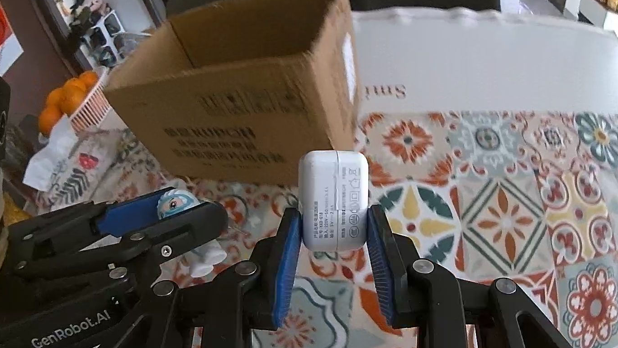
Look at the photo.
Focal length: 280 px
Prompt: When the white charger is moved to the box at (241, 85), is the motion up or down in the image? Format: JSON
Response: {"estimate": "up"}

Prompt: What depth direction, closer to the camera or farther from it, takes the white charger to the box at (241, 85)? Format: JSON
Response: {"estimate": "farther"}

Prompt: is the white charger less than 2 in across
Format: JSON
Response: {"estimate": true}

